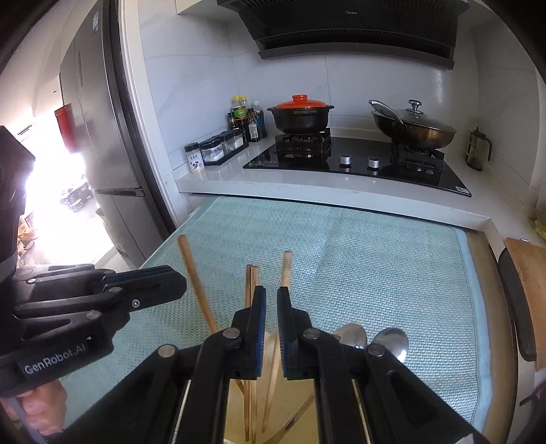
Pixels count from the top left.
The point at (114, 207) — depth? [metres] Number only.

1.028

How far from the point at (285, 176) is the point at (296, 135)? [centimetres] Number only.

25.3

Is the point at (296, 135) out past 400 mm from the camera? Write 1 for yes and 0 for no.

1

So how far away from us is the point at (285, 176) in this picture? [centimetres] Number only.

58.3

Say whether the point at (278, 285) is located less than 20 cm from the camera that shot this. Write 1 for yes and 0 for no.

0

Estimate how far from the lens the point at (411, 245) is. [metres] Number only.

0.382

